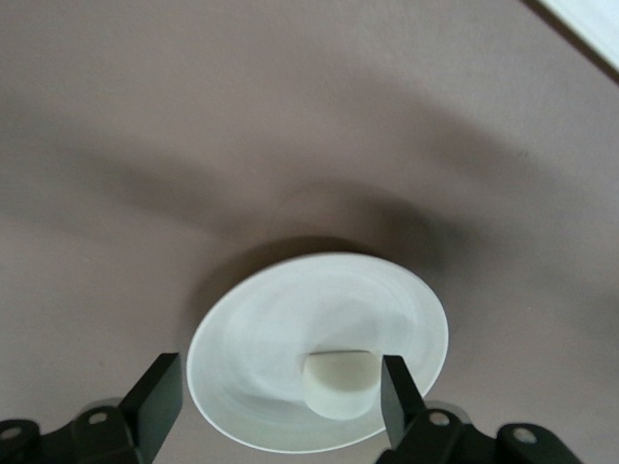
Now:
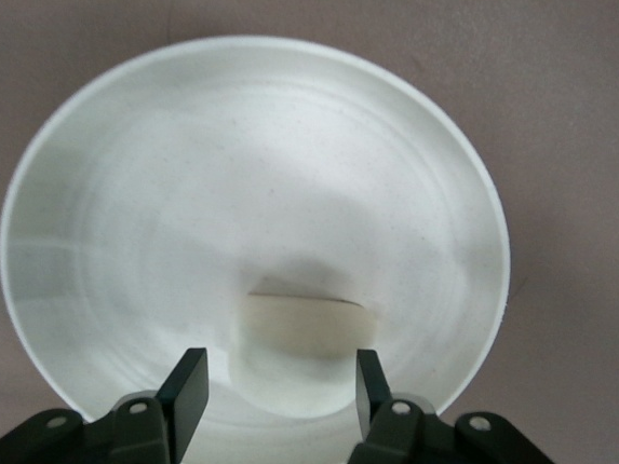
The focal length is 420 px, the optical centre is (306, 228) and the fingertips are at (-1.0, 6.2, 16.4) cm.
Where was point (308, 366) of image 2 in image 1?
[343, 388]
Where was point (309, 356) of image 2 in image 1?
[343, 382]
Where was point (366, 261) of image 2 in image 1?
[372, 331]
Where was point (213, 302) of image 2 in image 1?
[288, 360]
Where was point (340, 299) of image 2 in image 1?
[359, 350]
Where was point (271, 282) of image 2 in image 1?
[321, 346]
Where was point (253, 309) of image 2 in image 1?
[311, 361]
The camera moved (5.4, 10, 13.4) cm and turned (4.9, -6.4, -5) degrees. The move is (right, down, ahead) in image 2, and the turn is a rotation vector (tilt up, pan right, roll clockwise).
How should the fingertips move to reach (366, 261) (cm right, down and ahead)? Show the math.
Match in image 1: (372, 331)
Lens distortion: small
With the camera's turn undone = (372, 331) rotated by (-4.9, 6.4, 5) degrees = (412, 381)
Shift in y = 381 - 261 = 120 px
Pixels from centre = 381 - 228 = 153 px
Depth = (focal length × move down - pixels from centre × move ahead) / shift = (420 × 10 - 153 × 13.4) / 120 = (4200 - 2050.2) / 120 = 2149.8 / 120 = 17.9 cm
Right of the camera = (x - centre x) × depth / focal length = (366 - 306) × 17.9 / 420 = 2.6 cm
Down from the camera = (y - centre y) × depth / focal length = (261 - 228) × 17.9 / 420 = 1.4 cm
Offset = (right, down, depth) - fingertips = (2.6, 1.4, 17.9) - (-1.0, 6.2, 16.4) = (3.6, -4.8, 1.5) cm
Between the fingers? no
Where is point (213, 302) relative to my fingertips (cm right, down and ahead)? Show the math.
Match in image 1: (288, 360)
Lens distortion: small
With the camera's turn undone = (288, 360) rotated by (-4.9, 6.4, 5) degrees = (322, 401)
Shift in x = 322 - 213 = 109 px
Pixels from centre = 322 - 306 = 16 px
Depth = (focal length × move right - pixels from centre × move ahead) / shift = (420 × 5.4 - 16 × 13.4) / 109 = (2268 - 214.4) / 109 = 2053.6 / 109 = 18.8 cm
Right of the camera = (x - centre x) × depth / focal length = (213 - 306) × 18.8 / 420 = -4.2 cm
Down from the camera = (y - centre y) × depth / focal length = (302 - 228) × 18.8 / 420 = 3.3 cm
Offset = (right, down, depth) - fingertips = (-4.2, 3.3, 18.8) - (-1.0, 6.2, 16.4) = (-3.2, -2.9, 2.4) cm
Between the fingers? no
